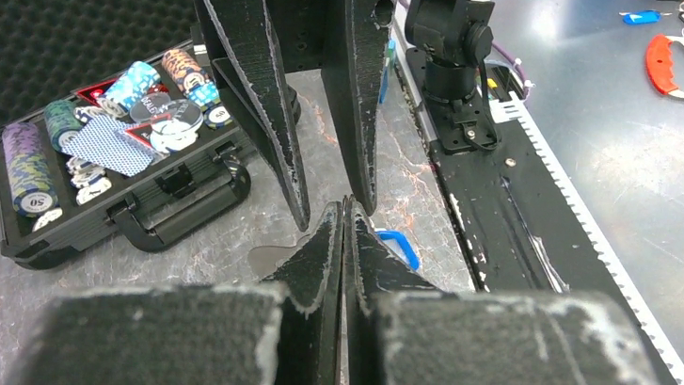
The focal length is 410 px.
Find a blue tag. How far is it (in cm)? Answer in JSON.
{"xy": [646, 17], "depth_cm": 57.9}
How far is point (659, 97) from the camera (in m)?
0.489
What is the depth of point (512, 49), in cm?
57.5
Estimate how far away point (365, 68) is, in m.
0.146
